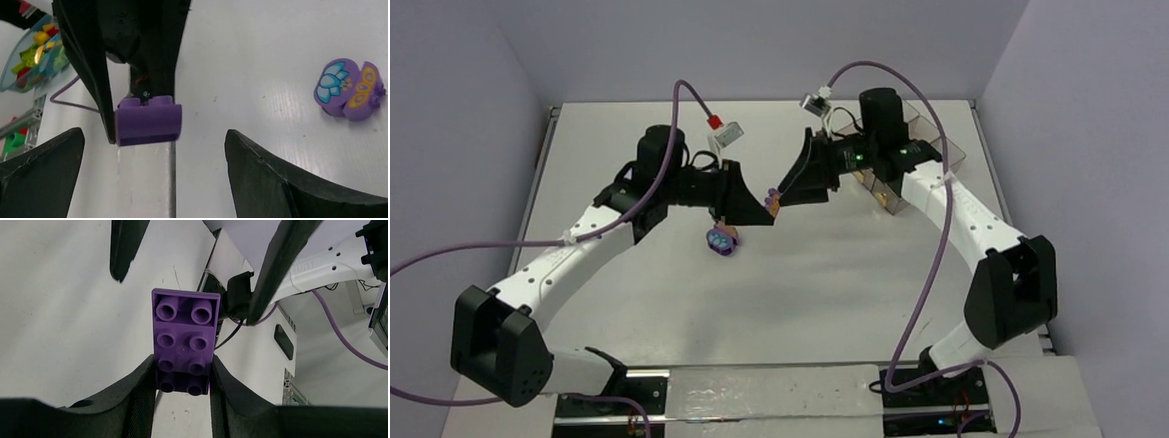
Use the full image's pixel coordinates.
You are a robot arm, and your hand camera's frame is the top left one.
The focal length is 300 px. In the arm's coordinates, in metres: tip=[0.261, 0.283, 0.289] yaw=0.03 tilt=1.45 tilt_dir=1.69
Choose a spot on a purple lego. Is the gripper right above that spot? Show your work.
Purple lego: at (148, 122)
Going straight down, the gripper lands at: (154, 133)
Error right in the image ≈ 0.005 m (as if seen from straight overhead; perspective puts the point's pixel left of the landing spot)
Error up in the image ≈ 0.002 m
Image right, in the arm's axes = (cos(yaw), sin(yaw)) = (cos(0.03), sin(0.03)) = (1.000, 0.030)
Image up, in the arm's axes = (-sin(yaw), cos(yaw)) = (-0.030, 1.000)
Move = error right × image right + error up × image up = 0.005 × (1.000, 0.030) + 0.002 × (-0.030, 1.000) = (0.005, 0.002) m
Target = tip + move = (0.261, 0.283) + (0.005, 0.002) = (0.266, 0.285) m
Distance to move = √(0.005² + 0.002²) = 0.005 m
Lined up (within 0.02 m)? 0.005 < 0.02, so yes
